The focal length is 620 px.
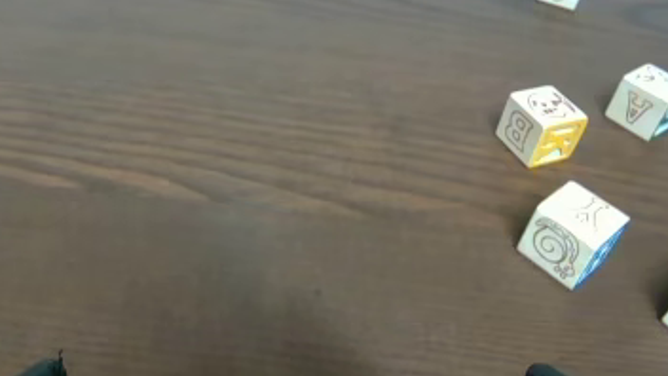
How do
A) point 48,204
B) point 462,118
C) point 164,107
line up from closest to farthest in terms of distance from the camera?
point 48,204
point 164,107
point 462,118

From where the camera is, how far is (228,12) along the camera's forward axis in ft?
1.387

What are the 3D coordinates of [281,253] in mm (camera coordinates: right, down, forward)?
(-24, 29, 273)

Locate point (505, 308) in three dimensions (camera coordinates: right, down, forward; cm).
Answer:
(7.2, 5.1, 26.7)

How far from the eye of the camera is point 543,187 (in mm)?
329

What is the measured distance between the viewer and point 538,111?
32.7 centimetres

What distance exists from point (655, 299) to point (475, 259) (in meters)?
0.081

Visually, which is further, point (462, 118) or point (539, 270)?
point (462, 118)

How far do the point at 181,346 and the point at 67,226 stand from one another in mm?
82

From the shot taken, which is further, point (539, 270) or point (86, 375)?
point (539, 270)

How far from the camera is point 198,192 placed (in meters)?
0.294

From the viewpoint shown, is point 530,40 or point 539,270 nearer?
point 539,270

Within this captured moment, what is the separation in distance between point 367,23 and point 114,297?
0.272 meters

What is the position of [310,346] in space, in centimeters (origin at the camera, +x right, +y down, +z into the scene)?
(-1.0, 6.2, 24.1)

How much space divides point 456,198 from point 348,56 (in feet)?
0.447

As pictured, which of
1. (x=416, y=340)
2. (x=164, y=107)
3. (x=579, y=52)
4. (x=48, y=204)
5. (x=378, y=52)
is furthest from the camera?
(x=579, y=52)

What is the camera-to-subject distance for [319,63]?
389 millimetres

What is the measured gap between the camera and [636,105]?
36.6cm

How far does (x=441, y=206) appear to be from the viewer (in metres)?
0.309

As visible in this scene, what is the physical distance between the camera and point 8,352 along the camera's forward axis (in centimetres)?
22.1

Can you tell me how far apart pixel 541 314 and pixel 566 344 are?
16 millimetres

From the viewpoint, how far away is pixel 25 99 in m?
0.327

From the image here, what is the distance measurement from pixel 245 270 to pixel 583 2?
1.254ft
